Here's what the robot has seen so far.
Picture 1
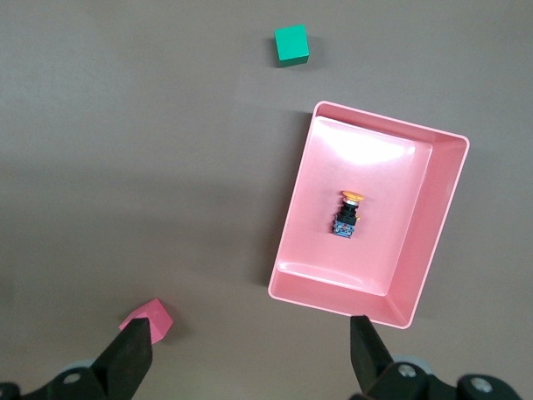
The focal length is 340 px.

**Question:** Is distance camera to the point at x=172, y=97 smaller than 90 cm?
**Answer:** Yes

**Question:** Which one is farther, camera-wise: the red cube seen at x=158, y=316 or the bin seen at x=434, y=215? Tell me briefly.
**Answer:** Farther: the red cube

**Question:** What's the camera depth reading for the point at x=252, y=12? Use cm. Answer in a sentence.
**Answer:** It's about 57.4 cm away.

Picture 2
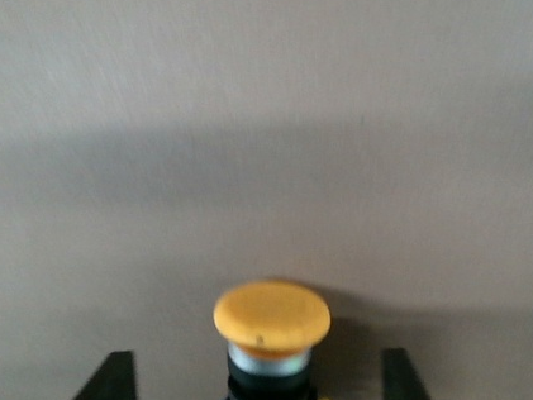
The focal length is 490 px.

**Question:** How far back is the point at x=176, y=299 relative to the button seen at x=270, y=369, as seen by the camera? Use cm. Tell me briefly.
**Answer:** Approximately 3.0 cm.

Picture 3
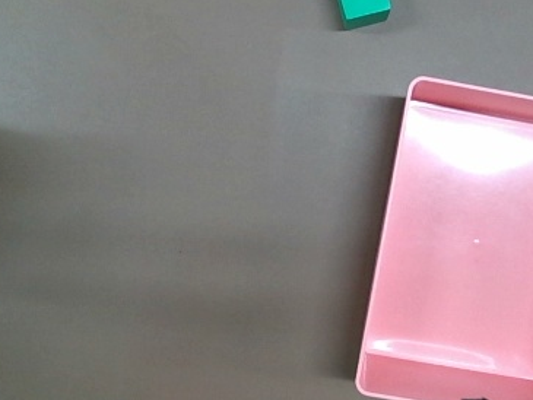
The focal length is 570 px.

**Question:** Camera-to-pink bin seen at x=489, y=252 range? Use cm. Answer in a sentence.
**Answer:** It's 62.5 cm away.

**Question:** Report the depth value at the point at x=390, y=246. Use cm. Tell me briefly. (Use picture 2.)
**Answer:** Estimated at 15.8 cm.

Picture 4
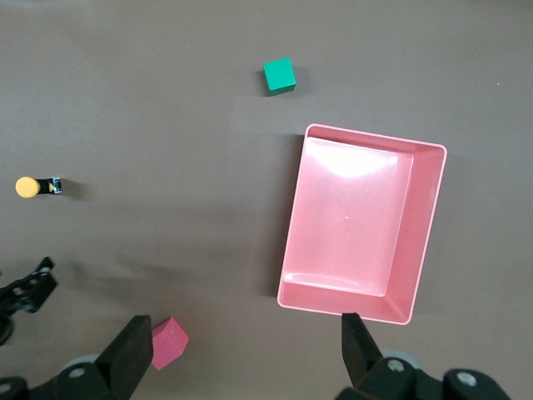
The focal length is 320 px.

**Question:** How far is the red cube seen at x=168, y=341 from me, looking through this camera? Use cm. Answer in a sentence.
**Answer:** Its depth is about 60.6 cm.

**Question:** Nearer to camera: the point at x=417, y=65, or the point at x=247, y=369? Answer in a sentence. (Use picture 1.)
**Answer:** The point at x=417, y=65 is closest.

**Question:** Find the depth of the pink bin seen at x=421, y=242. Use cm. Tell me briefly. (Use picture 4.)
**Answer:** 57.1 cm, roughly.

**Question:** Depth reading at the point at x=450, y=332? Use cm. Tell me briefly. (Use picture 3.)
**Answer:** 63.8 cm or so.

